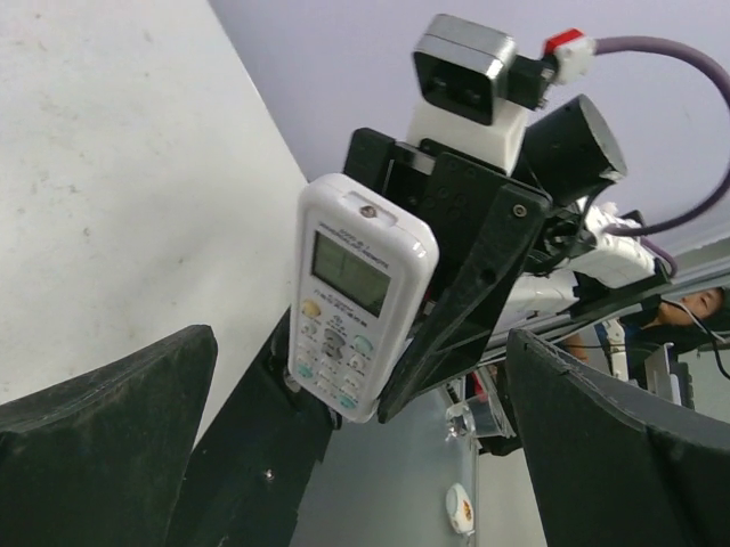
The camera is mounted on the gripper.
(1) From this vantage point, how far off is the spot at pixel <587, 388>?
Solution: Approximately 9.3 cm
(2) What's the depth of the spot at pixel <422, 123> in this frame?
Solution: Approximately 25.9 cm
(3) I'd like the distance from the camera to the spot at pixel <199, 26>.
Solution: Approximately 61.8 cm
